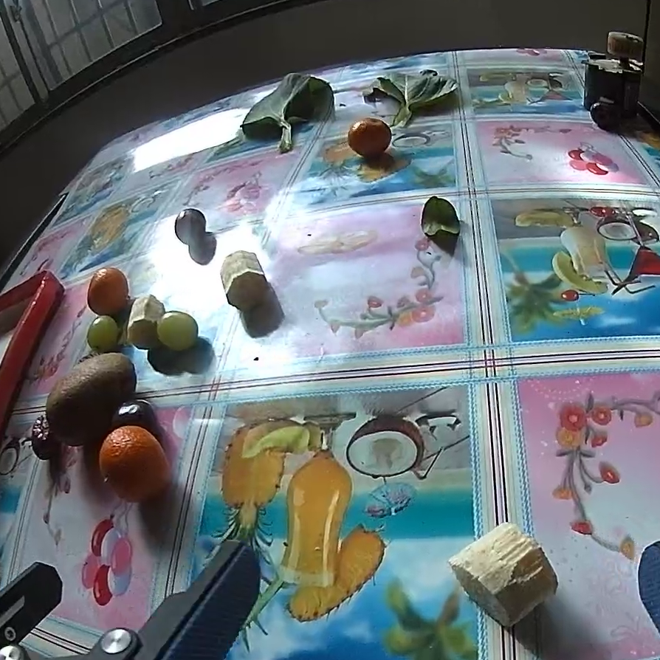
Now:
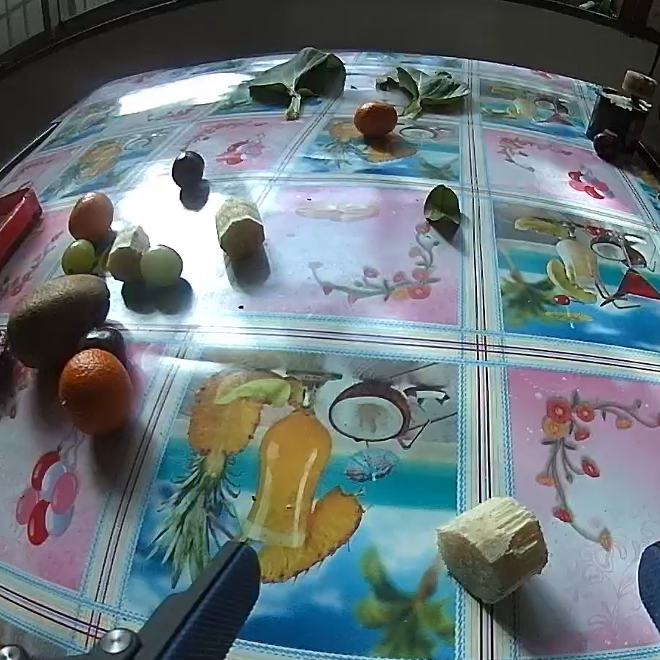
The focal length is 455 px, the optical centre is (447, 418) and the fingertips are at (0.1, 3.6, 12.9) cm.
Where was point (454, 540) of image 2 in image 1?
[462, 573]
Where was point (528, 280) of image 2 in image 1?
[534, 280]
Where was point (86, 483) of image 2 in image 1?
[139, 545]
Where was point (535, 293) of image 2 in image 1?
[542, 293]
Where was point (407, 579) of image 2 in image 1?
[430, 607]
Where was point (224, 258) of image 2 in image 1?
[235, 312]
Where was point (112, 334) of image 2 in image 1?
[141, 407]
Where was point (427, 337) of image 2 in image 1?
[435, 361]
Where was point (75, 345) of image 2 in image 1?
[110, 422]
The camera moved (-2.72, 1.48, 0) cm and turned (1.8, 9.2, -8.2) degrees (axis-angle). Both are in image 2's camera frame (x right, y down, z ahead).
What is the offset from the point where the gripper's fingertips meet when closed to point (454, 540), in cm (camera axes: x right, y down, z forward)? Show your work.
Match in image 1: (462, 573)
Lens distortion: small
Without the rotation = (462, 573) rotated by (-1.8, -9.2, 8.2) degrees = (365, 586)
Disparity in x = 365 − 454 = -89 px
Pixels from centre = 365 − 447 = -82 px
Depth = (focal length × move right − pixels from centre × move ahead) / disparity = (455 × (-2.72) − (-82) × 0) / (-89) = (-1237.6 − 0) / (-89) = -1237.6 / (-89) = 13.9 cm
Right of the camera ≈ 0.2 cm
Down from the camera ≈ 3.9 cm
From the fingertips = (right, down, depth) − fingertips = (0.2, 3.9, 13.9) − (0.1, 3.6, 12.9) = (0.1, 0.3, 1.0) cm
Between the fingers? maybe
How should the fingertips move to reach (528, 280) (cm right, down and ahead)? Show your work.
Match in image 1: (534, 280)
Lens distortion: small
Without the rotation = (534, 280) rotated by (-1.8, -9.2, 8.2) degrees = (477, 306)
Disparity in x = 477 − 528 = -51 px
Pixels from centre = 477 − 447 = 30 px
Depth = (focal length × move right − pixels from centre × move ahead) / disparity = (455 × (-2.72) − 30 × 0) / (-51) = (-1237.6 − 0) / (-51) = -1237.6 / (-51) = 24.3 cm
Right of the camera ≈ 4.5 cm
Down from the camera ≈ -7.7 cm
From the fingertips = (right, down, depth) − fingertips = (4.5, -7.7, 24.3) − (0.1, 3.6, 12.9) = (4.4, -11.3, 11.4) cm
Between the fingers? no
